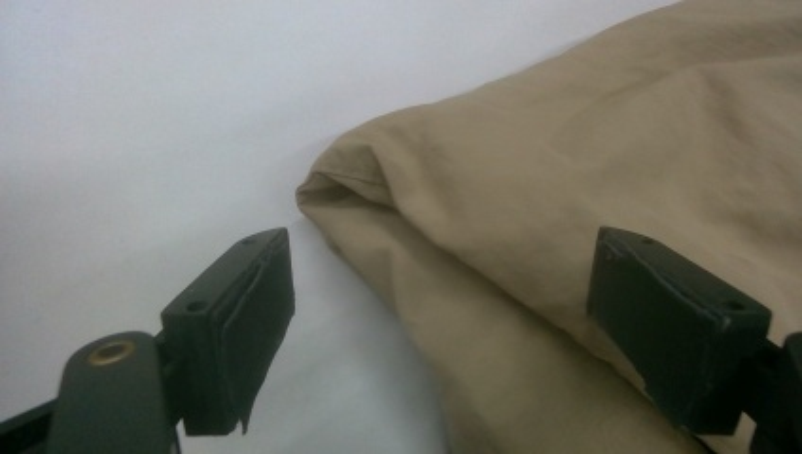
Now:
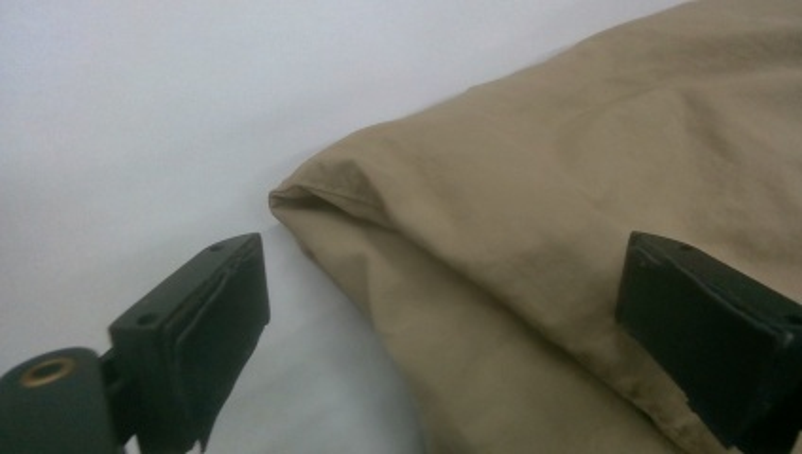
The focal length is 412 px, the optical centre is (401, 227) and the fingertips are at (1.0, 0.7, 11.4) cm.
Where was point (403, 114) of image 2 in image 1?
[414, 104]
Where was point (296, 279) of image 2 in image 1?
[321, 272]
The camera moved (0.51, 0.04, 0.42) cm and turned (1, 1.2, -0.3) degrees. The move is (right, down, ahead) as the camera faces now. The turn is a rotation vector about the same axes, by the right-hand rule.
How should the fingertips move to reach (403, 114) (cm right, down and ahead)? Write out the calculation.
Same point in image 1: (414, 104)
Lens distortion: small
Corrected for the turn = (414, 104) rotated by (-1, -1.2, 0.3) degrees = (406, 112)
Parallax in x = 406 - 403 = 3 px, too small to triangulate
Depth ≈ 18.8 cm
Right of the camera = (x - centre x) × depth / focal length = (403 - 401) × 18.8 / 412 = 0.1 cm
Down from the camera = (y - centre y) × depth / focal length = (114 - 227) × 18.8 / 412 = -5.2 cm
From the fingertips = (right, down, depth) - fingertips = (0.1, -5.2, 18.8) - (1.0, 0.7, 11.4) = (-0.9, -5.9, 7.4) cm
Between the fingers? no
